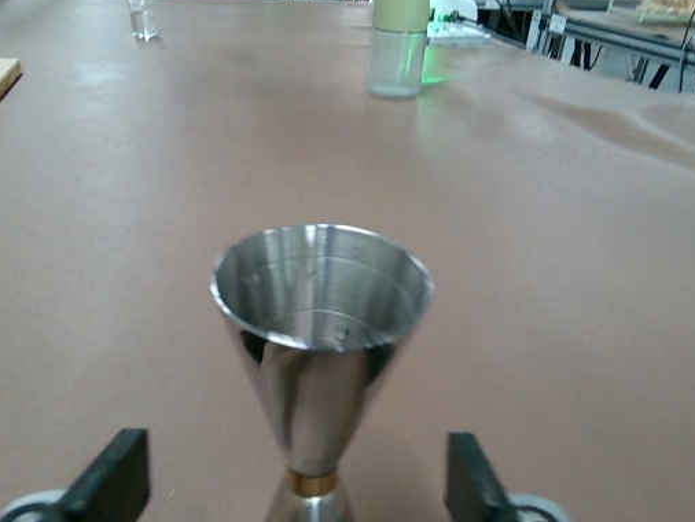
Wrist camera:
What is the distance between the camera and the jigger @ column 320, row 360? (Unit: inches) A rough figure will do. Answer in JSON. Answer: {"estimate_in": 4}
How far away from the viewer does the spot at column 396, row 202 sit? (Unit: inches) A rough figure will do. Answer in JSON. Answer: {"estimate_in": 16}
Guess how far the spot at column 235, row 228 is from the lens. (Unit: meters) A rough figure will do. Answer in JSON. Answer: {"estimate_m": 0.36}
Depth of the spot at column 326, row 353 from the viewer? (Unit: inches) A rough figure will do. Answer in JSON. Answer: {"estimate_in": 4}
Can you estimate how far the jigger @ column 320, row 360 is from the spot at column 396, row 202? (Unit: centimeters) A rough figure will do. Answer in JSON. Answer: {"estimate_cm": 32}
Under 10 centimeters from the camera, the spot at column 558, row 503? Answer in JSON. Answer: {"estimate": false}
